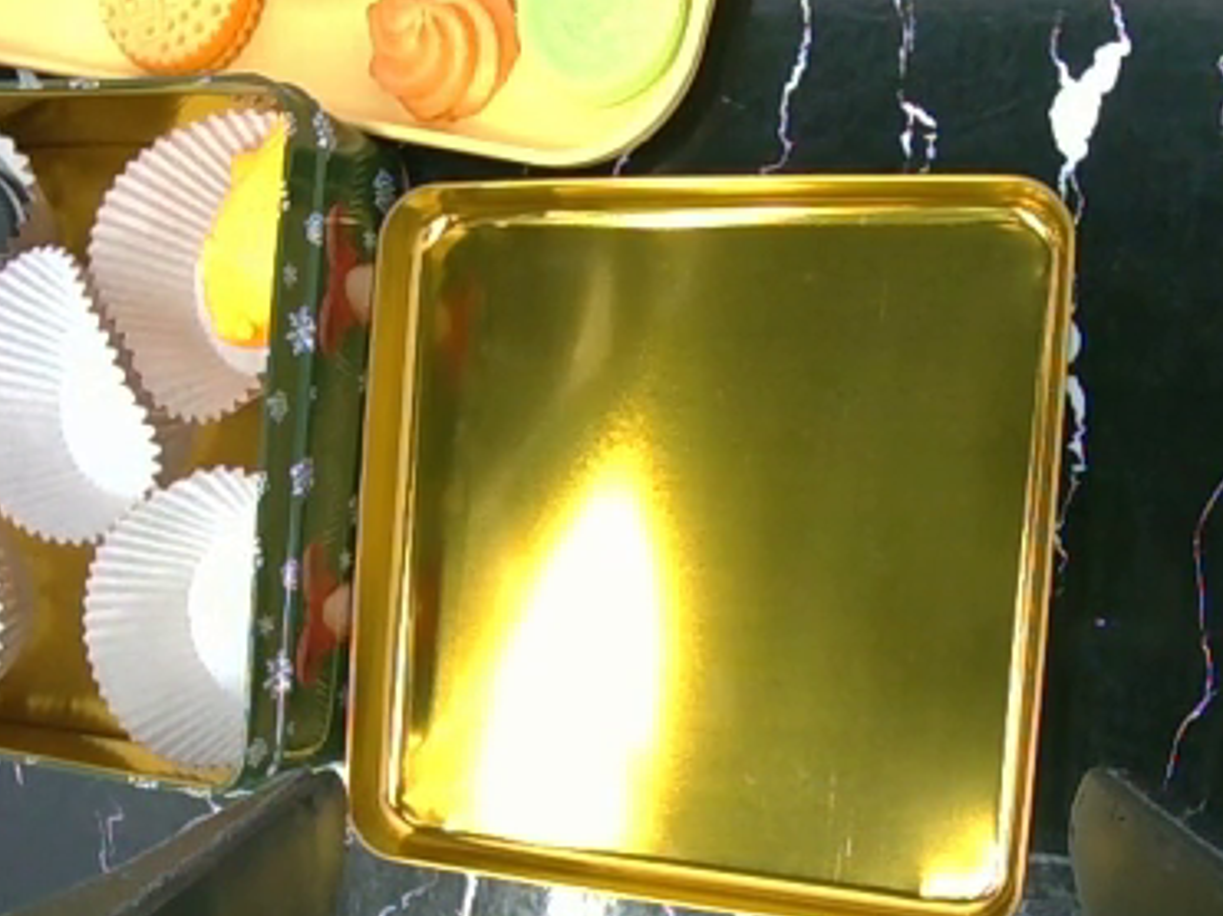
[request] So which one is bigger in real life, the yellow tray seen at x=710, y=449 or the orange swirl?
[reply] The yellow tray.
[request] Which direction, right or left, gets the yellow tray seen at x=710, y=449 over to the orange swirl?
[reply] Left.
[request] Regarding the picture, is the yellow tray seen at x=710, y=449 down or up from the orange swirl?
[reply] Down.
